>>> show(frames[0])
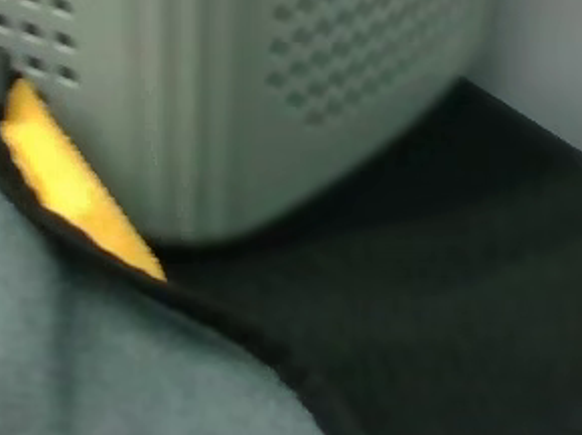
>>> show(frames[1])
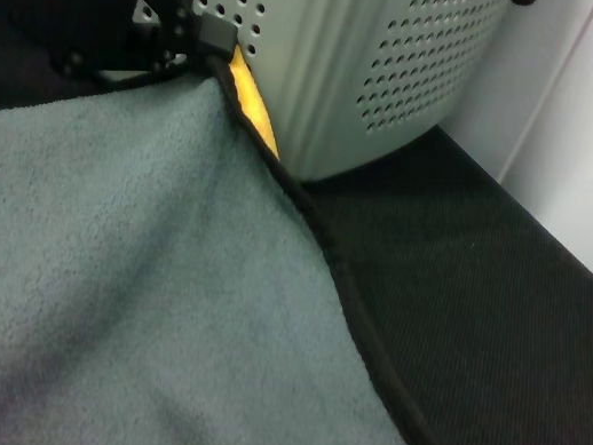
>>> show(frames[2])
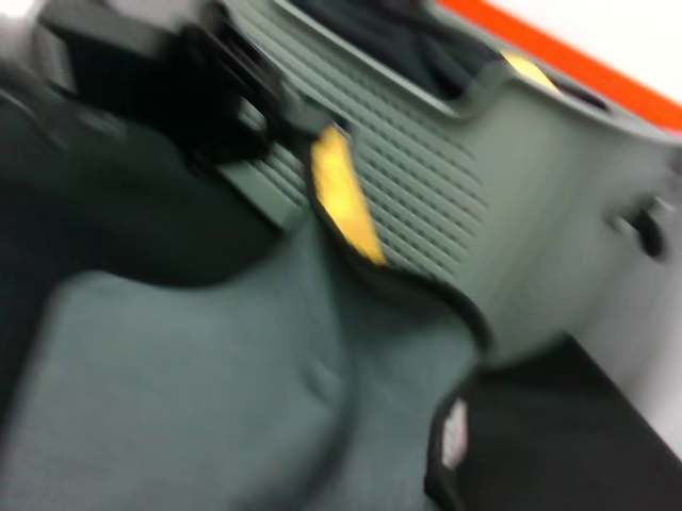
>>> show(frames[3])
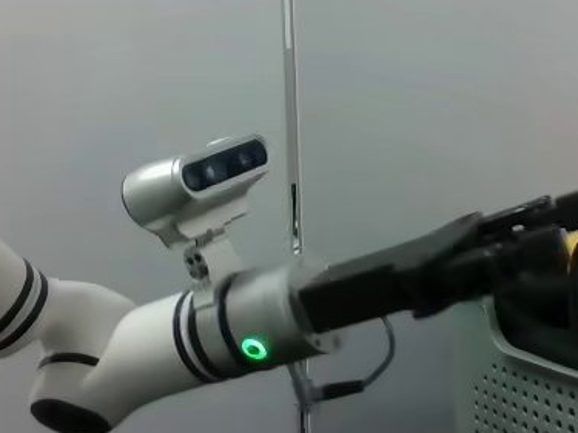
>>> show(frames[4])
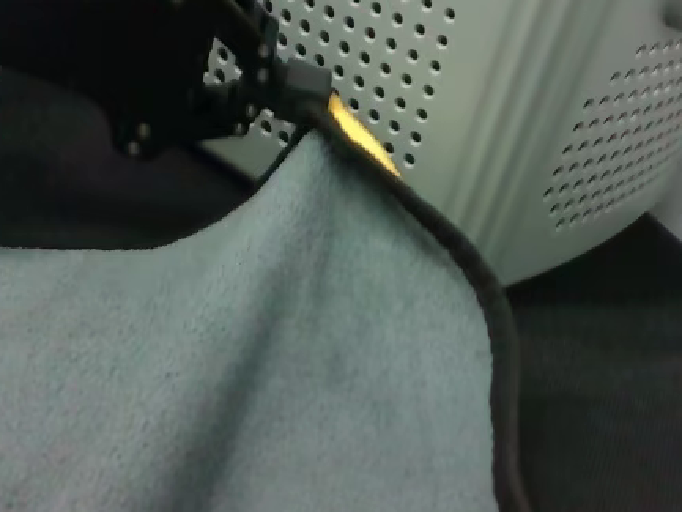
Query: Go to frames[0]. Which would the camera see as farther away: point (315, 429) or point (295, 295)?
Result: point (295, 295)
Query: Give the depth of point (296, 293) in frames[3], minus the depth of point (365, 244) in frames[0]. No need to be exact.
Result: 9 cm
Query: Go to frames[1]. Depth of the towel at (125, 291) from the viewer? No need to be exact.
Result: approx. 26 cm
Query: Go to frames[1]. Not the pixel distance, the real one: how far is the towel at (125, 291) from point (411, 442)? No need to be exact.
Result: approx. 12 cm
